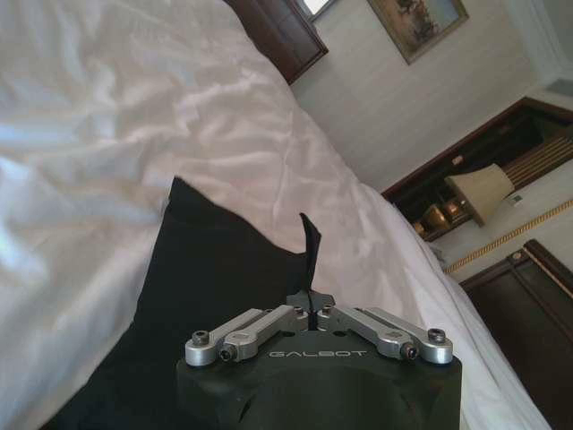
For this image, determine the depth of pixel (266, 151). Around 68.0 centimeters.
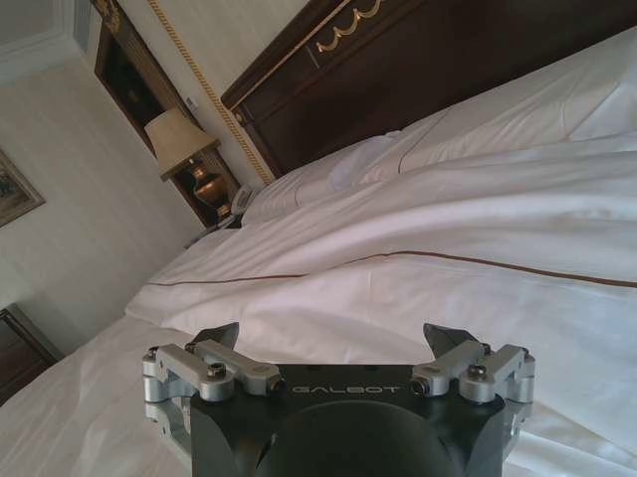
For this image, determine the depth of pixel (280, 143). Around 202.0 centimeters.
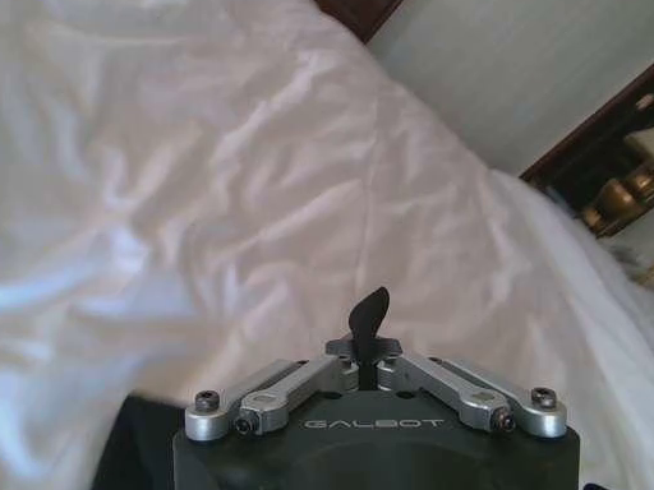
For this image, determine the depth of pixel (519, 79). Around 342.6 centimeters.
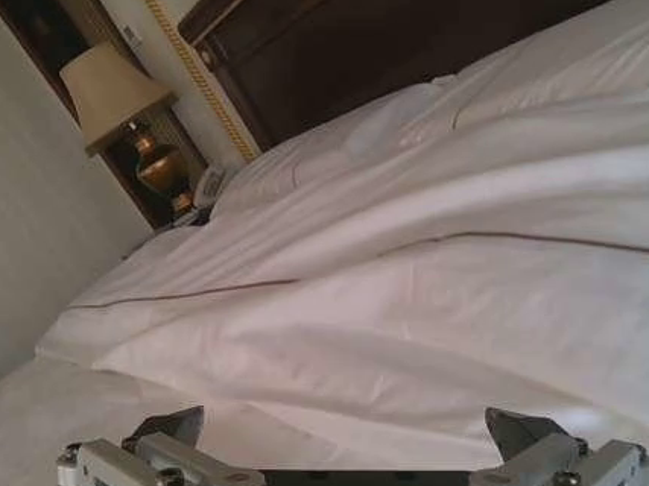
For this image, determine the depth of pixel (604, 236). Around 38.1 centimeters.
